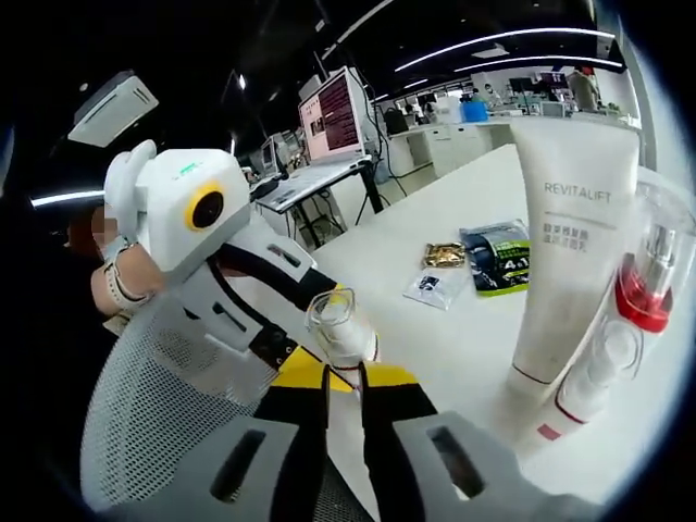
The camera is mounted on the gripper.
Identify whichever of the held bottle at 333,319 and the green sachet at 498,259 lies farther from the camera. The green sachet
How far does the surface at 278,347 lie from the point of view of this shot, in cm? ~12.4 cm
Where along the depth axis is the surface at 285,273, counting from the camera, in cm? ~15.1 cm
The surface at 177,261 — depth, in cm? ~10.2 cm
